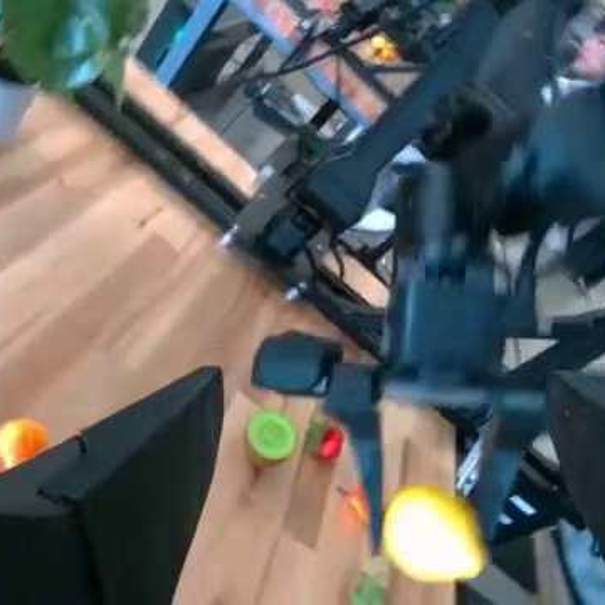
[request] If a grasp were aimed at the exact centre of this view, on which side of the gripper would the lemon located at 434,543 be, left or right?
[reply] right
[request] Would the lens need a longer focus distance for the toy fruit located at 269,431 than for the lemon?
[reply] yes
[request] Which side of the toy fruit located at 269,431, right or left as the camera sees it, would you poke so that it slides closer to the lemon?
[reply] left
